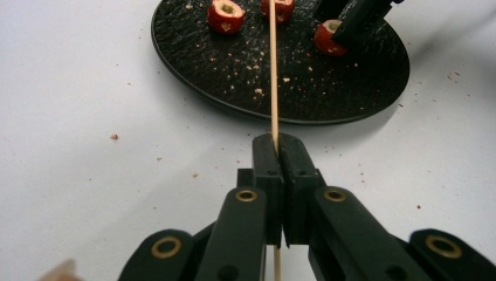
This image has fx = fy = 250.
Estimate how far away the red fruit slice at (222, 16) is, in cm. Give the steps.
Real size ≈ 2.8 cm
Edges: (207, 16), (242, 16)
Apparent size = 242 − 207 = 35 px
Distance from the camera = focal length × real size / apparent size = 250 × 2.8 / 35 = 20.0 cm
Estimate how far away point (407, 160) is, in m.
0.172
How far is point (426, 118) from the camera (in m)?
0.198
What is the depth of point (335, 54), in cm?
21.1
